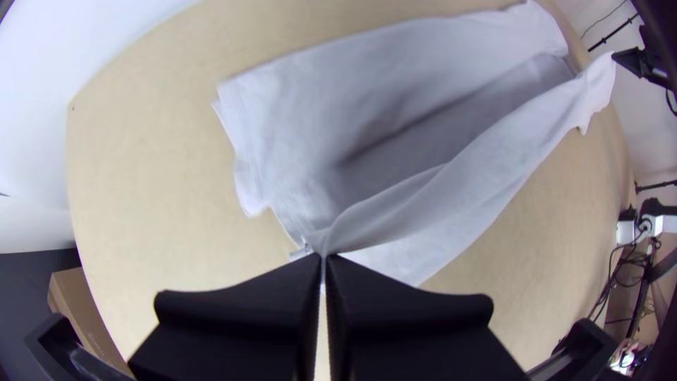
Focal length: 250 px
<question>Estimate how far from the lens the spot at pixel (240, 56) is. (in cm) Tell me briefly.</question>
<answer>Depth: 22.3 cm.</answer>
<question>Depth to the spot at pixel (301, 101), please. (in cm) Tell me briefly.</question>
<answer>Around 21.2 cm.</answer>
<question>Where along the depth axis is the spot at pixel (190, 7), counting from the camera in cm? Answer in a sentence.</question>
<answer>That's 23.2 cm.</answer>
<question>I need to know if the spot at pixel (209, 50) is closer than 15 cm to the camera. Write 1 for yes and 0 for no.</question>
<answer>0</answer>
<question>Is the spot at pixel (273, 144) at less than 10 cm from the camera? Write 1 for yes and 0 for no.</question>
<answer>0</answer>
